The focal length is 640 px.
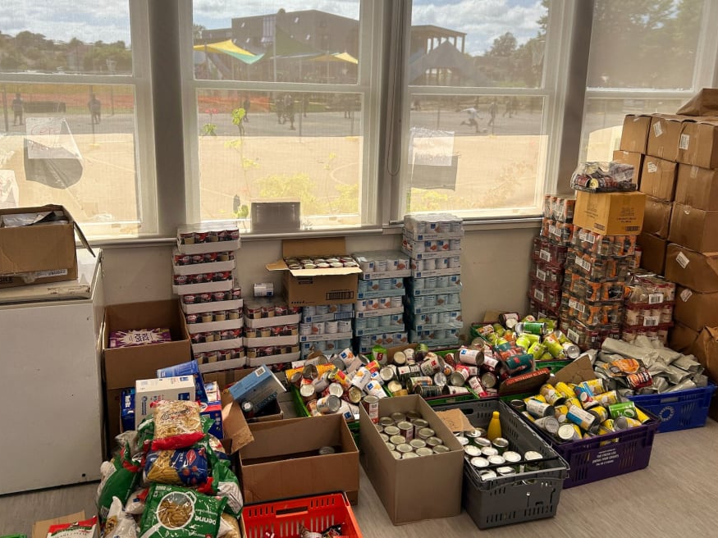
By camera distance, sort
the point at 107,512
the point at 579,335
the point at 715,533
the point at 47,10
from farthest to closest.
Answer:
the point at 579,335, the point at 47,10, the point at 715,533, the point at 107,512

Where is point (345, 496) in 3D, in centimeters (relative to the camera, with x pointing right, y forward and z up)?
(-5, 259, -91)

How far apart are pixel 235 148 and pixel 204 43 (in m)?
0.61

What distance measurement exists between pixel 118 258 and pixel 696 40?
4181 mm

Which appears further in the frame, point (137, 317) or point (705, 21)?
point (705, 21)

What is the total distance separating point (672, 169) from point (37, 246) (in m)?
3.55

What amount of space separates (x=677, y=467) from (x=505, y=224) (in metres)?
1.86

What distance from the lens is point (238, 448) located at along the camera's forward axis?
269 centimetres

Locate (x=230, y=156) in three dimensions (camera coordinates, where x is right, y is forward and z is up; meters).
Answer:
(-0.76, 3.84, 0.67)

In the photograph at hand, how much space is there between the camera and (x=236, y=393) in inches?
124

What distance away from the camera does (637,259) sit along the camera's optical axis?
4.07 metres

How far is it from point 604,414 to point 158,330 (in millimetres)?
2438

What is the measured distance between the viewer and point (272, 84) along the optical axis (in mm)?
3814

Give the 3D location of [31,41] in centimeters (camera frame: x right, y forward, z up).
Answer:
(-172, 336, 119)

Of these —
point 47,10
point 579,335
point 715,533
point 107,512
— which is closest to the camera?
point 107,512

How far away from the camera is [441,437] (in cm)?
296

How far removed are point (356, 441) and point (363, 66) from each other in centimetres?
225

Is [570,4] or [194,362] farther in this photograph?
[570,4]

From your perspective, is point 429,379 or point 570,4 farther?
point 570,4

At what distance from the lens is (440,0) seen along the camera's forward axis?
4.02 metres

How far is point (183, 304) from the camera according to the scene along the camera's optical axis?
3.60 metres

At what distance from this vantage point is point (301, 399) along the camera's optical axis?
336 centimetres

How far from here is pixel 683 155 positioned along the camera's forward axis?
153 inches
